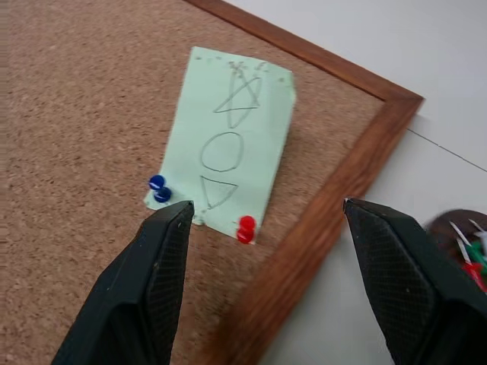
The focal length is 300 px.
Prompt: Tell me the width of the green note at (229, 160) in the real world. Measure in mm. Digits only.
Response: 51

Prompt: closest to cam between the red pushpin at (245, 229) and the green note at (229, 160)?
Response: red pushpin

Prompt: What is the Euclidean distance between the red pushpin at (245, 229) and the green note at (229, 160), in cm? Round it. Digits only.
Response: 4

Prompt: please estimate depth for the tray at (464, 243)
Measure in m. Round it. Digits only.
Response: 0.13

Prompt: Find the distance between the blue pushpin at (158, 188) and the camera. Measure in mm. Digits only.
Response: 119

